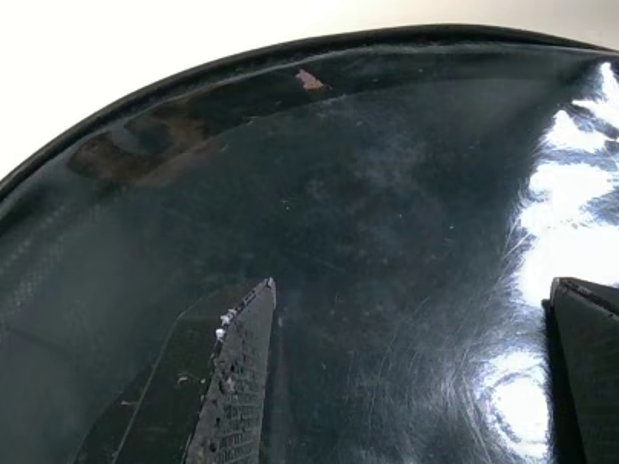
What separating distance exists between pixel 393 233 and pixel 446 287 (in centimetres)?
1.6

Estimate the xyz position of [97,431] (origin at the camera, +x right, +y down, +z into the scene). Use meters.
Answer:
(-0.023, 0.022, 0.067)

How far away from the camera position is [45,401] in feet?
0.363

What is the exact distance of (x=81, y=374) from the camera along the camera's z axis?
0.372 feet

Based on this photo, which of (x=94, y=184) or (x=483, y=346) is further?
(x=94, y=184)

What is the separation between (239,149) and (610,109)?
81 mm

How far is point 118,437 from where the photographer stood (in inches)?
2.55

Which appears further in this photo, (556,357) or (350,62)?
(350,62)

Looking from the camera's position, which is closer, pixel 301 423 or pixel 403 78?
pixel 301 423

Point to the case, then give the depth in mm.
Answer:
(403, 205), 122 mm

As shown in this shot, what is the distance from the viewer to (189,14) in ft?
0.604

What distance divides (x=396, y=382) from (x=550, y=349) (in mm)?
27

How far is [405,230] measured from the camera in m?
0.118

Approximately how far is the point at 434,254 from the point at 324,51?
6.1 centimetres

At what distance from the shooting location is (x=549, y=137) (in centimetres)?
12.3

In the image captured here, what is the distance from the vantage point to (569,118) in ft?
0.407

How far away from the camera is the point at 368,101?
0.140 m

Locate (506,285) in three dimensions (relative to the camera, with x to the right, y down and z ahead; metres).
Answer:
(0.035, 0.010, 0.107)
